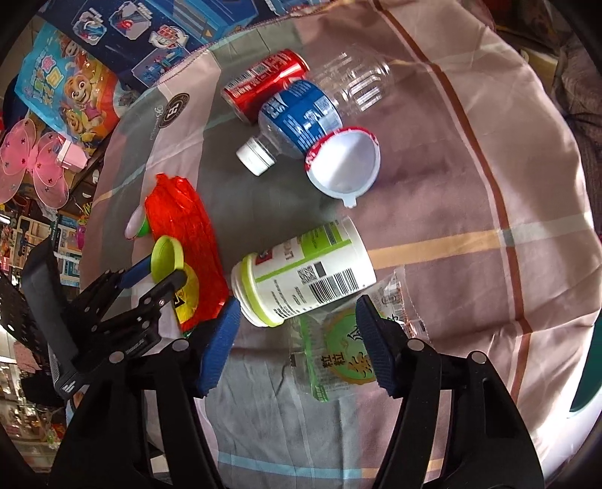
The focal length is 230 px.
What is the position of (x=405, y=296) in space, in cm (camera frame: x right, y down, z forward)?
(7.7, 3.9, 14.9)

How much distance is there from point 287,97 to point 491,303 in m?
0.229

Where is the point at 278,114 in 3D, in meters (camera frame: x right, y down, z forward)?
(-0.015, -0.100, 0.161)

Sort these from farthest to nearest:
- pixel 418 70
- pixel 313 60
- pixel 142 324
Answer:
1. pixel 313 60
2. pixel 418 70
3. pixel 142 324

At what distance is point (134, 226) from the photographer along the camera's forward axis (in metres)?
0.252

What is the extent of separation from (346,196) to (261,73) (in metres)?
0.170

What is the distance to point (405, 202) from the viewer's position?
0.555 feet

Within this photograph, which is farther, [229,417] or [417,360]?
[229,417]

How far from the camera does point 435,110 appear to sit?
0.170 metres

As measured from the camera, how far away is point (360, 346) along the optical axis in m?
0.132

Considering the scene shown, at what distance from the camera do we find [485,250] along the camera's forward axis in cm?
13.7

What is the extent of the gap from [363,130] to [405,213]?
0.266 ft

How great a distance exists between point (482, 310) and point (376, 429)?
0.127m

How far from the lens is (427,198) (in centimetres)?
16.3

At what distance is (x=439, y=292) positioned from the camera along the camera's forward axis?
0.147 metres

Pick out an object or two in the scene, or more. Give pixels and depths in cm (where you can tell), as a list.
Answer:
- clear sweet packet [349,357]
- white supplement bottle [305,278]: 13.7 cm

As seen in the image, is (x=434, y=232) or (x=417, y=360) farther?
(x=434, y=232)

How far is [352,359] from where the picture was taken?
0.435 ft
